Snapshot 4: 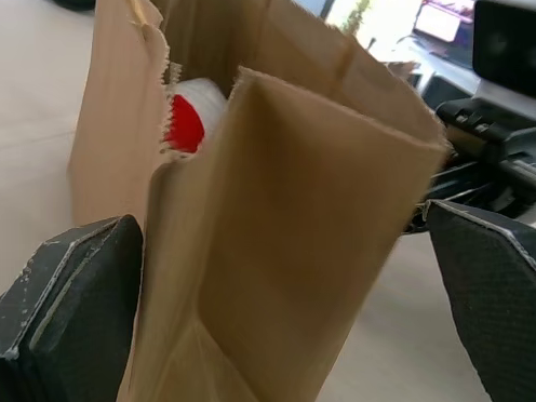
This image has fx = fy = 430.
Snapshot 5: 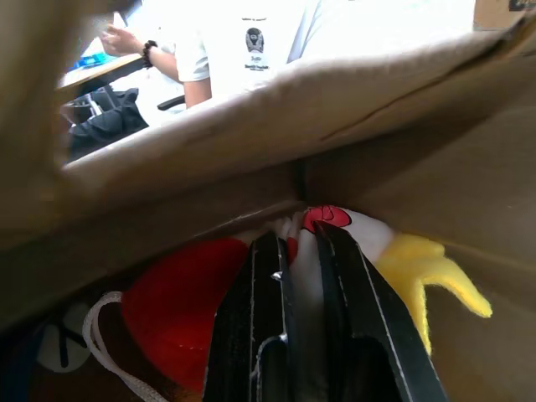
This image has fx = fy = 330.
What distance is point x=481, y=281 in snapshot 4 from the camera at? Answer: 80mm
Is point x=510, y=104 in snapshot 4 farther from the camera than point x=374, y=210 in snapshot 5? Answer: Yes
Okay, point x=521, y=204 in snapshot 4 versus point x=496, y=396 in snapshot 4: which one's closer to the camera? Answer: Point x=496, y=396 in snapshot 4
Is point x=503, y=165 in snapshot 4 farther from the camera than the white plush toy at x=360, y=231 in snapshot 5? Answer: Yes
